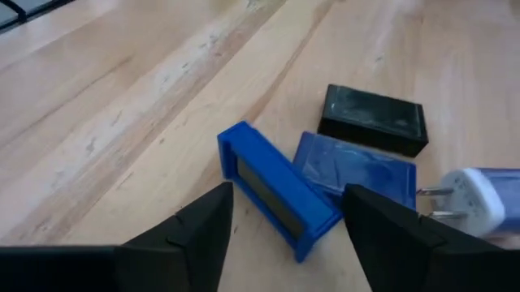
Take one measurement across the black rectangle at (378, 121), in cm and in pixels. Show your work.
Physical size ≈ 6.0 cm
Edge pixels: (323, 108), (426, 133)
Apparent size = sqrt((426 - 323)^2 + (133 - 108)^2) = 106 px
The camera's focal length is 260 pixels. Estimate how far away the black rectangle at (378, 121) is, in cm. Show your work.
Depth = focal length * physical size / apparent size = 260 * 6.0 / 106 = 14.7 cm
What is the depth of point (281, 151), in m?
0.157
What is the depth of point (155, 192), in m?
0.136
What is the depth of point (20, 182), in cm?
13.5
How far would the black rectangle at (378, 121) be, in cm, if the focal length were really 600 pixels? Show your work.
Depth = focal length * physical size / apparent size = 600 * 6.0 / 106 = 34.0 cm
